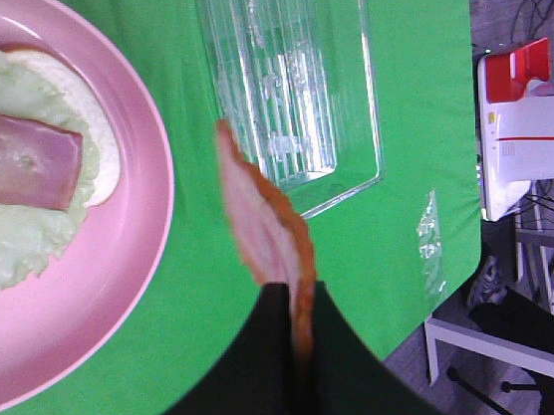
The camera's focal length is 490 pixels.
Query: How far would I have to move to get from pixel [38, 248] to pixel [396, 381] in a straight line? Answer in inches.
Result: ~8.9 inches
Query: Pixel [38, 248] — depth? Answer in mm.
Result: I'd estimate 254 millimeters.
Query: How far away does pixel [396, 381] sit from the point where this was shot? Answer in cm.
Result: Roughly 7.7 centimeters from the viewpoint.
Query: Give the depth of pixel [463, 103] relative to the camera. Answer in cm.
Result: I'd say 60.4 centimeters.
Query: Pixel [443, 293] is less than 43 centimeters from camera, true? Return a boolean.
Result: false
